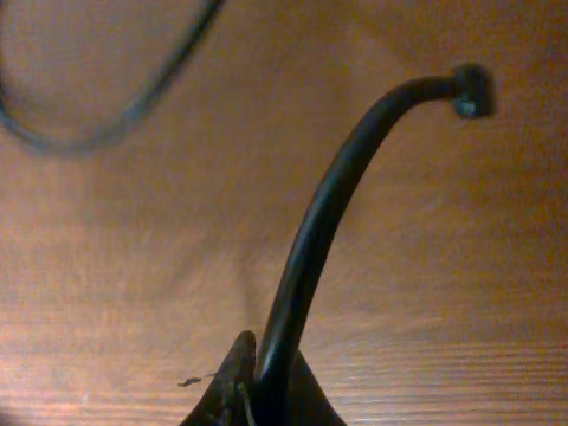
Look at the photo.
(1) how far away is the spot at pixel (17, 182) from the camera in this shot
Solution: About 17.9 centimetres.
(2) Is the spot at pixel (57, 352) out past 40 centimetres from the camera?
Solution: No.
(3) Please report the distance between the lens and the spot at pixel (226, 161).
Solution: About 17.7 centimetres.
